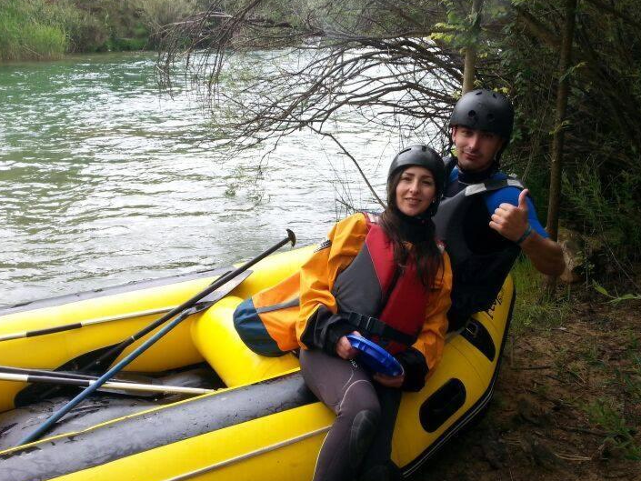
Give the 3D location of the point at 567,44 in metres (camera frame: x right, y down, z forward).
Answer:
(1.31, -1.04, 3.62)

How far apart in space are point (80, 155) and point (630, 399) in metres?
8.42

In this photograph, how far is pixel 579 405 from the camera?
3231 millimetres

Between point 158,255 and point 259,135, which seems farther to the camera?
point 259,135

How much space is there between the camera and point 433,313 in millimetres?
2661

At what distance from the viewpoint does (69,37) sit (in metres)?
18.7

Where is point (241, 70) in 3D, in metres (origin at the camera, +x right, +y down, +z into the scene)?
(-0.66, -1.41, 5.72)

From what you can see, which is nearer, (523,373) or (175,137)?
(523,373)

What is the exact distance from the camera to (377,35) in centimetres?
535

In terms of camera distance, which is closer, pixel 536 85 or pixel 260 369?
pixel 260 369

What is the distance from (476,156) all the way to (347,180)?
5.32 m

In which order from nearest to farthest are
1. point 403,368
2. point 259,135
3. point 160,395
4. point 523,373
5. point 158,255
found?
point 403,368 < point 160,395 < point 523,373 < point 158,255 < point 259,135

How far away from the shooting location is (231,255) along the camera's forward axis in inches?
256

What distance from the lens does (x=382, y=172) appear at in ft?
28.1

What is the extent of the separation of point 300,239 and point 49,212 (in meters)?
2.88

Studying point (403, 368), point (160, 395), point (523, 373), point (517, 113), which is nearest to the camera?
point (403, 368)

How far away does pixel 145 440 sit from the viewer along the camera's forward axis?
7.74ft

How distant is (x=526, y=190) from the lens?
8.34ft

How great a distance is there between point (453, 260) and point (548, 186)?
105 inches

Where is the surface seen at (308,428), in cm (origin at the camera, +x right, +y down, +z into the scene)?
(-4, 69, 250)

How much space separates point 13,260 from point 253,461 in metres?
4.66

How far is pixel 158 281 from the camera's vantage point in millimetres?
3676

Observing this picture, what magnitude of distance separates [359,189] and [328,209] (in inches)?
21.1
